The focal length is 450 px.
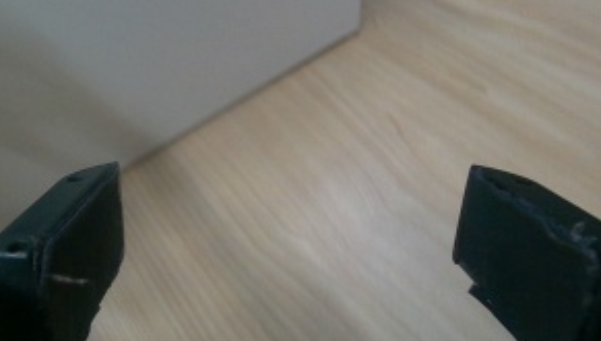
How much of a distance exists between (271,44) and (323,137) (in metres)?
0.069

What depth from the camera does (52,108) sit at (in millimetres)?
214

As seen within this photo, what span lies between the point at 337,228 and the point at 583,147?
0.143 meters

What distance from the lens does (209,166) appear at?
0.271m

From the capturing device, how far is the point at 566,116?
27.9 cm

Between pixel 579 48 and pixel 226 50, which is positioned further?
pixel 579 48

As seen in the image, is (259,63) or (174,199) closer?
(174,199)

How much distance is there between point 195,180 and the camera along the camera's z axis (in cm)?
26.6

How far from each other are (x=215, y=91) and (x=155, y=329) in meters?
0.147

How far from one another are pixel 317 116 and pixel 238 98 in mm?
54

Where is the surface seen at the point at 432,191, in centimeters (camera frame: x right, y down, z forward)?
(7.1, 1.1, 25.4)

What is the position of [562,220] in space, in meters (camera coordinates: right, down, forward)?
(0.043, 0.008, 0.080)

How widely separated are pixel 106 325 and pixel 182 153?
0.111m

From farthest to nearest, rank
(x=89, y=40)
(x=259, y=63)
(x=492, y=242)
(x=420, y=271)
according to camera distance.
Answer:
(x=259, y=63) → (x=420, y=271) → (x=89, y=40) → (x=492, y=242)

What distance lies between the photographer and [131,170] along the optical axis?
0.273m

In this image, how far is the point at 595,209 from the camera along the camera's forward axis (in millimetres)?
244

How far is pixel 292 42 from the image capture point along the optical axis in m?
0.298

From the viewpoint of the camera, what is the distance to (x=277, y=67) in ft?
0.997

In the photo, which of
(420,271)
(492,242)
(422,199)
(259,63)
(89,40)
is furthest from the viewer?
(259,63)

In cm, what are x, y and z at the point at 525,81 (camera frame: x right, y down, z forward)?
(13.8, -5.5, 29.7)

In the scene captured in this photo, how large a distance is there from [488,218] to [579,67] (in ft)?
0.844

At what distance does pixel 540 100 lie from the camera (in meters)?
0.288
